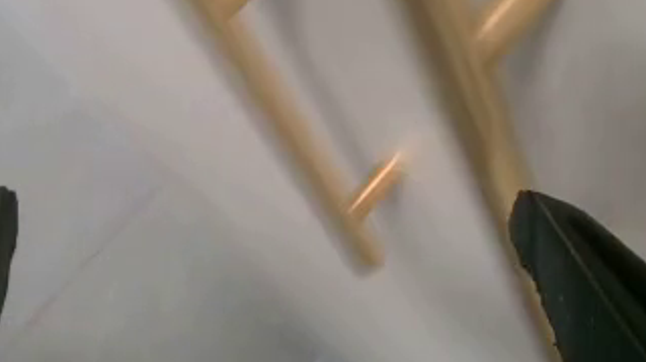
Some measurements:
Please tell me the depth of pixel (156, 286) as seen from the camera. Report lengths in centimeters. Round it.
65 cm
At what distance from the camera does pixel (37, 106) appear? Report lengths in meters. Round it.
0.52 m
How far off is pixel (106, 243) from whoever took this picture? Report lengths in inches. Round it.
24 in
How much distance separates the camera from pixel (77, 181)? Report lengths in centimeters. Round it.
56 cm
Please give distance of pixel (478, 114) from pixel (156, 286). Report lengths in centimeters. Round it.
55 cm
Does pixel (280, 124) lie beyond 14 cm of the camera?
yes
